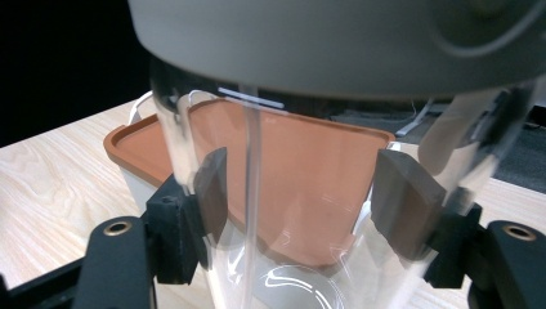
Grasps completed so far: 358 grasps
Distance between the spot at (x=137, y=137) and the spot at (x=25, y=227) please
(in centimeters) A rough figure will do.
approx. 17 cm
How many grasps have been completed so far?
So far, 358 grasps have been completed.
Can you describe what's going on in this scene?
Two dark gripper fingers are on either side of a clear container with a grey top, close to the camera. Behind it, a pale box with an orange-brown lid sits on a light wood-grain table. The background beyond the table is mostly dark.
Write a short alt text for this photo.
A robot gripper holds a clear container with a grey top in front of an orange-brown lidded box on a table.
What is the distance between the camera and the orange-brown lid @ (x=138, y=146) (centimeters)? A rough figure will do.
approx. 28 cm
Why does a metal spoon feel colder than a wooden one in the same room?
Metal conducts heat away from your hand faster than wood does, so it feels colder even at the same temperature.
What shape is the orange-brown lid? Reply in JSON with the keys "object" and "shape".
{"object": "orange-brown lid", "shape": "rectangular with rounded corners"}
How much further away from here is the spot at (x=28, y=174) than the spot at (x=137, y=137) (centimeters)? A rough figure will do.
approx. 10 cm
